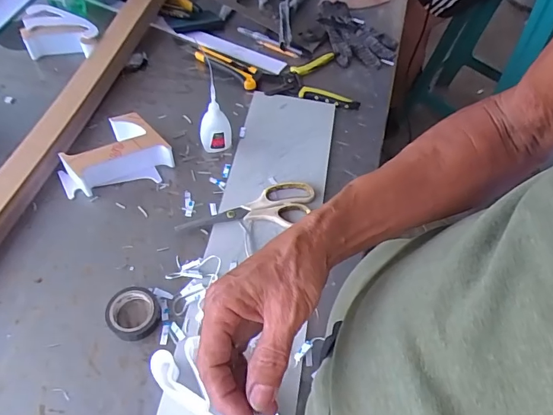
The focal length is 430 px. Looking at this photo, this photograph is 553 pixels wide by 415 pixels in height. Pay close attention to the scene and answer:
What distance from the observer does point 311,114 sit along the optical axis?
70.4 centimetres

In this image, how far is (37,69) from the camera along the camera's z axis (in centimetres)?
70.7

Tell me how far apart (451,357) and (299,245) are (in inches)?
4.57

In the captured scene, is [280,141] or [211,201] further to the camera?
[280,141]

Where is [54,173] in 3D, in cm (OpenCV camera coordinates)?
(-31.0, -4.8, 59.4)

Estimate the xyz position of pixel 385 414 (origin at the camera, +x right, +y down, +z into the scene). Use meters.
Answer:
(0.068, 0.129, 0.265)

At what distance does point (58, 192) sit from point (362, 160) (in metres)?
0.438

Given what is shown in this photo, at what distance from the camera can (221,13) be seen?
0.809 meters

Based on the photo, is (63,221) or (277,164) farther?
(277,164)

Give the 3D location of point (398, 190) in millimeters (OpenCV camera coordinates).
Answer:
(98, -14, 343)

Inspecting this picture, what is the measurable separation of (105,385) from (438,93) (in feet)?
6.388

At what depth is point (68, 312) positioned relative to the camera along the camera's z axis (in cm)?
48.7

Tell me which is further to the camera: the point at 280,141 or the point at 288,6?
the point at 288,6

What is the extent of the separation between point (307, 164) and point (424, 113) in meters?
1.246

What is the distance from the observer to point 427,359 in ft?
0.826

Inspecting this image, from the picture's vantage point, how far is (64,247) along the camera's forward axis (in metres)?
0.529

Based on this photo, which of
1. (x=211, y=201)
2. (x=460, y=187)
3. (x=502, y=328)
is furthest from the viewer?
(x=211, y=201)

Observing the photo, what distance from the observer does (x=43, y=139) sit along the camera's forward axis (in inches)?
23.60

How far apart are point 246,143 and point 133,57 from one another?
0.875 ft

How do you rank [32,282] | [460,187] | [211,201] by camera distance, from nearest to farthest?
1. [460,187]
2. [32,282]
3. [211,201]

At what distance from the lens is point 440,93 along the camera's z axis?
78.01 inches

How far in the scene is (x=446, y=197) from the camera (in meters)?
0.371

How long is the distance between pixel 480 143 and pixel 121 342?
416 mm
